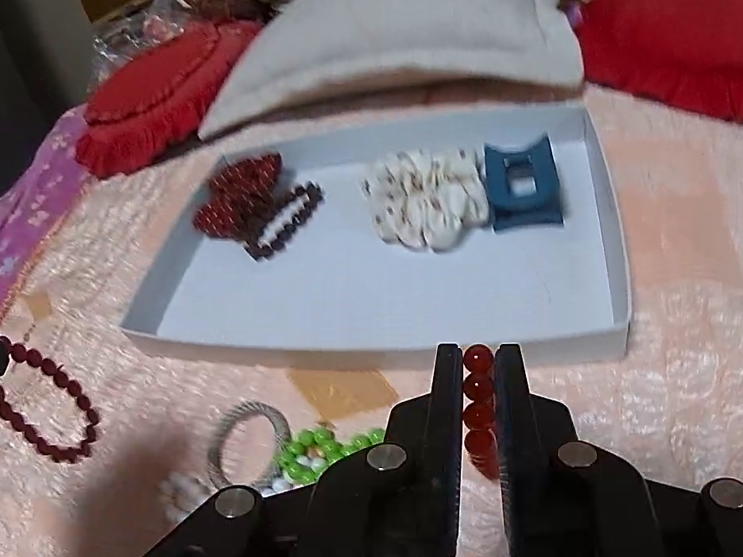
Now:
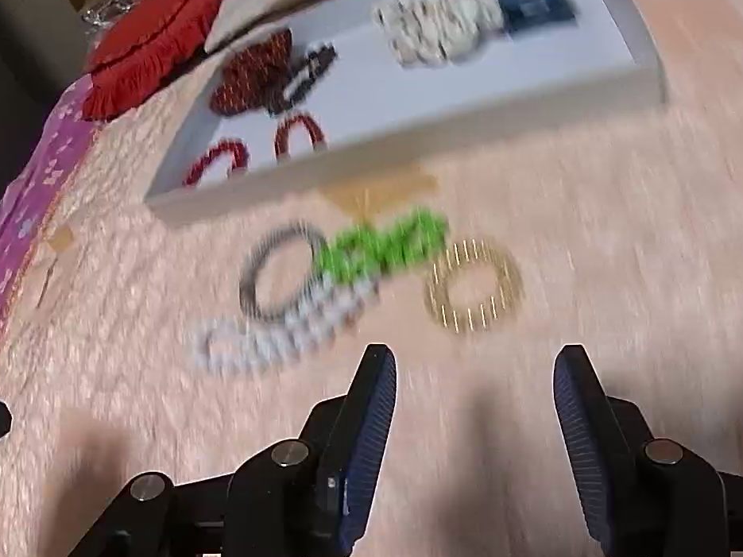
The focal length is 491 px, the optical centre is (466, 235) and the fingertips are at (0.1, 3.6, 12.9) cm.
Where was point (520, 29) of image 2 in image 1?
[504, 225]
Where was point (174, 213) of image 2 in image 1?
[147, 343]
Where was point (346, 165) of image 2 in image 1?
[313, 362]
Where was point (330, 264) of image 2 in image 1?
[290, 463]
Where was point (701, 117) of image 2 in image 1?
[659, 373]
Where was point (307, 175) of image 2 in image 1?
[277, 355]
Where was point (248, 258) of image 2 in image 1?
[216, 422]
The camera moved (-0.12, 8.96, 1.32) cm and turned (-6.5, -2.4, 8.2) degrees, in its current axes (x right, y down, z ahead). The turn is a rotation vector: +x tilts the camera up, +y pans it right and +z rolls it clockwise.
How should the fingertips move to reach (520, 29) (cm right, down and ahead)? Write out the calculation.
In image 1: (504, 225)
Lens distortion: too large to triangulate
Estimated depth ≈ 30.5 cm
Right of the camera ≈ 3.6 cm
Down from the camera ≈ -13.8 cm
From the fingertips = (right, down, depth) - fingertips = (3.6, -13.8, 30.5) - (0.1, 3.6, 12.9) = (3.5, -17.4, 17.6) cm
Is that point where the fingertips would close? no
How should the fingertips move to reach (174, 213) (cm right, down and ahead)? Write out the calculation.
In image 1: (147, 343)
Lens distortion: too large to triangulate
Estimated depth ≈ 29.2 cm
Right of the camera ≈ -19.9 cm
Down from the camera ≈ -1.5 cm
From the fingertips = (right, down, depth) - fingertips = (-19.9, -1.5, 29.2) - (0.1, 3.6, 12.9) = (-20.0, -5.1, 16.3) cm
Is that point where the fingertips would close? no
